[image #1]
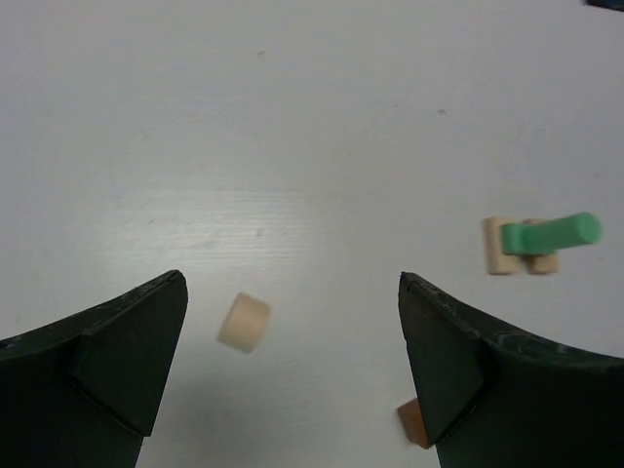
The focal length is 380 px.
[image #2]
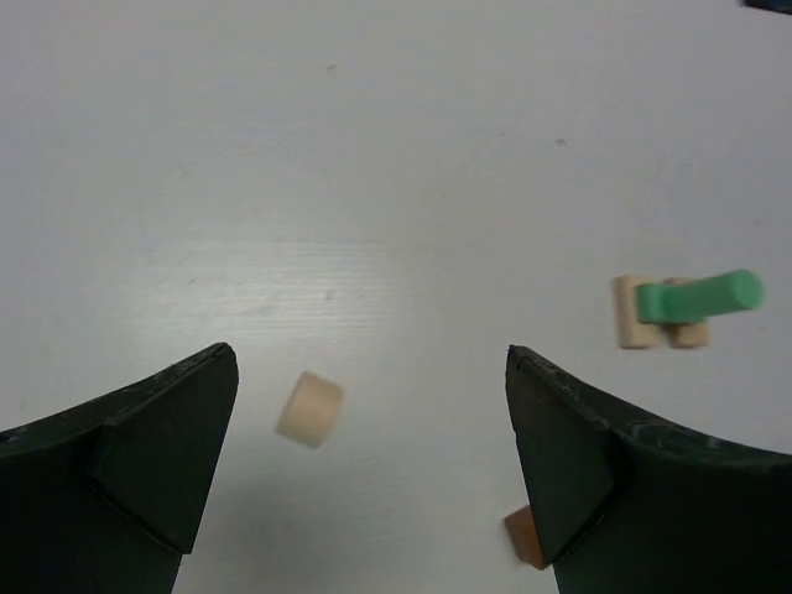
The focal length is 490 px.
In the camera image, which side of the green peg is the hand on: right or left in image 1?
Left

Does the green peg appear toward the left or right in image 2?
Right

